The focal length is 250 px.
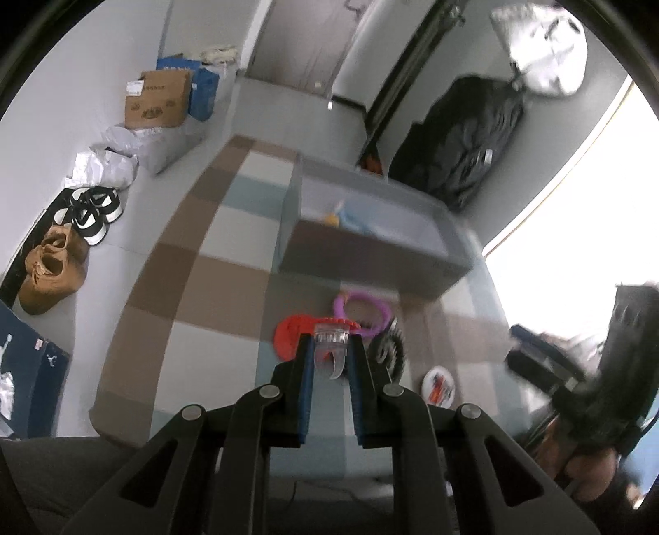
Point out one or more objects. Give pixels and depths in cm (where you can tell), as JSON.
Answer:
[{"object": "checked table", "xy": [194, 284], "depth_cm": 17.4}, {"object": "clear plastic ring", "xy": [332, 350]}]

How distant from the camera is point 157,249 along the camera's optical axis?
0.575 feet

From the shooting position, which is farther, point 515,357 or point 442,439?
point 515,357

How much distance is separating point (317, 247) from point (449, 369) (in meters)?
0.174

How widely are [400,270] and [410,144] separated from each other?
0.553m

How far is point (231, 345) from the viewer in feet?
0.531

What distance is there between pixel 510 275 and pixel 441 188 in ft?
0.958

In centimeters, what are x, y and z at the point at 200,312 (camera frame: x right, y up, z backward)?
(-9.2, -2.3, -16.5)

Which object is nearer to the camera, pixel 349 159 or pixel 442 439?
pixel 442 439

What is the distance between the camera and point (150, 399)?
0.385 ft

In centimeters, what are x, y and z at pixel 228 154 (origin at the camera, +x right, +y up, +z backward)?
(-12.9, 16.1, -27.9)

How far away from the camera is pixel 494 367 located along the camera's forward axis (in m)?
0.246

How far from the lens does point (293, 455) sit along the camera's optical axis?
133 millimetres

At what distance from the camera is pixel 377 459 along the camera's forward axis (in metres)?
0.148

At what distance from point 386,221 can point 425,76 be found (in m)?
1.224

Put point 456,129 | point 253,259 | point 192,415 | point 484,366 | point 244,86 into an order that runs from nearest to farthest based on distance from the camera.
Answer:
point 192,415
point 253,259
point 484,366
point 456,129
point 244,86

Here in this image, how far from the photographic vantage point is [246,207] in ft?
0.787

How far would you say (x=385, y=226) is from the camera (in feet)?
0.985
